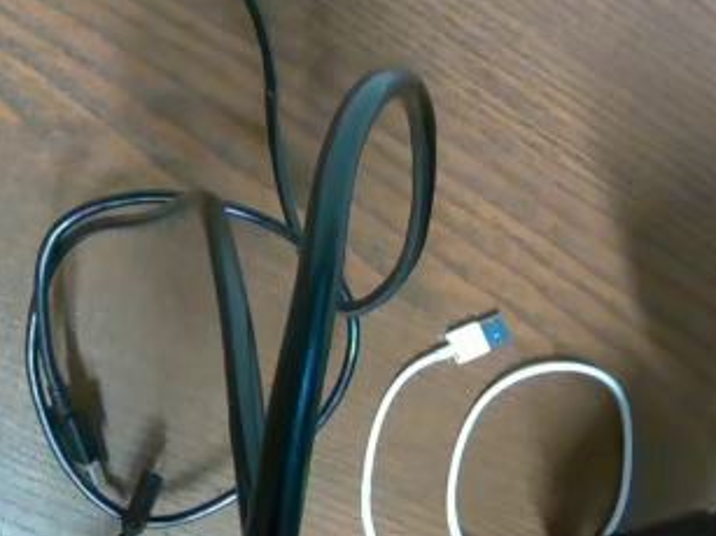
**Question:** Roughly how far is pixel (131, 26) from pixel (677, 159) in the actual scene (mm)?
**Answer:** Somewhere around 256 mm.

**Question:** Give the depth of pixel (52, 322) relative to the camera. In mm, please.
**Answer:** I'd say 268 mm.

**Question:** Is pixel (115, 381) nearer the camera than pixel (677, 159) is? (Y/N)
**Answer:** Y

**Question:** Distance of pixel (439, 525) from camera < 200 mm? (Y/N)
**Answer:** N

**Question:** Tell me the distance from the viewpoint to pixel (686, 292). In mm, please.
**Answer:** 376 mm from the camera.

